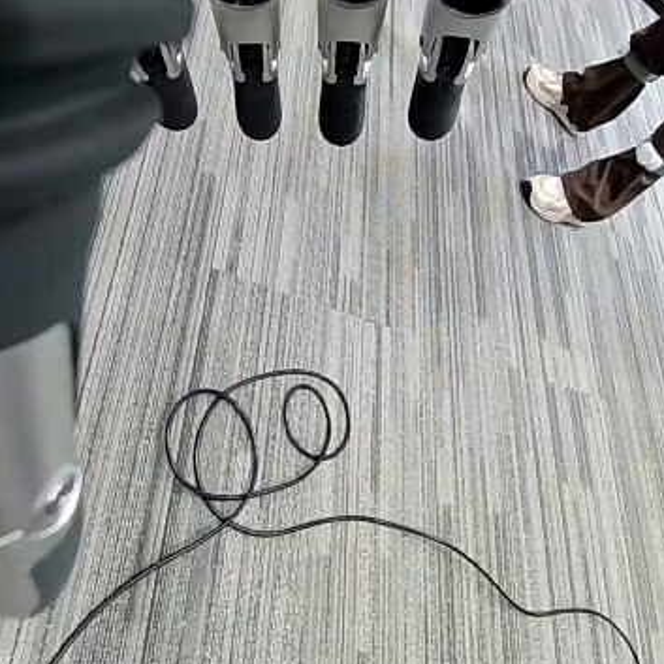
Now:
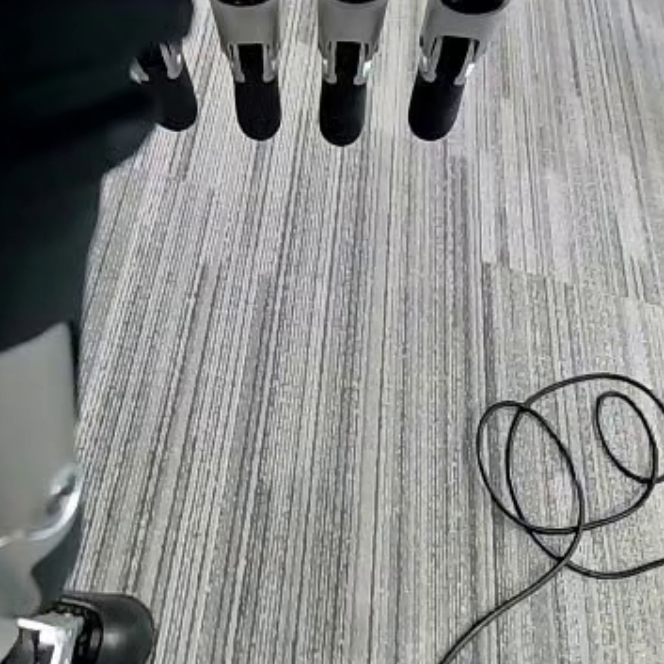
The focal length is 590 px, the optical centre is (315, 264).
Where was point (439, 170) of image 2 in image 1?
[186, 183]
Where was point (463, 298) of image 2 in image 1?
[187, 298]
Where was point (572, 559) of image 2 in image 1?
[236, 521]
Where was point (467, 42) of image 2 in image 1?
on the gripper
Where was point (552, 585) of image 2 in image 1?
[214, 542]
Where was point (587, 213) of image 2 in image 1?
[316, 236]
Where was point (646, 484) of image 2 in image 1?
[315, 460]
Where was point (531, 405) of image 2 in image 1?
[229, 393]
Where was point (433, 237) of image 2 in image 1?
[167, 241]
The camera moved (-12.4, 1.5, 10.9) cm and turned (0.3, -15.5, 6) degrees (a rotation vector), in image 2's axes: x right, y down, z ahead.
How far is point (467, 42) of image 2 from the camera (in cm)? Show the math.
Same point in image 1: it moves with the camera, so can't triangulate
Estimated depth ≈ 13.2 cm
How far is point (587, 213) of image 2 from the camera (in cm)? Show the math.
Same point in image 1: (316, 236)
Lens distortion: small
Corrected for the turn = (316, 236) rotated by (-0.3, 15.5, -6) degrees = (476, 230)
Shift in x = 476 - 587 = -111 px
Pixels from centre = 476 - 315 = 161 px
Depth = (focal length · move right - pixels from centre · move ahead) / shift = (590 · (-12.4) - 161 · 10.9) / (-111) = (-7316 - 1754.9) / (-111) = -9070.9 / (-111) = 81.7 cm
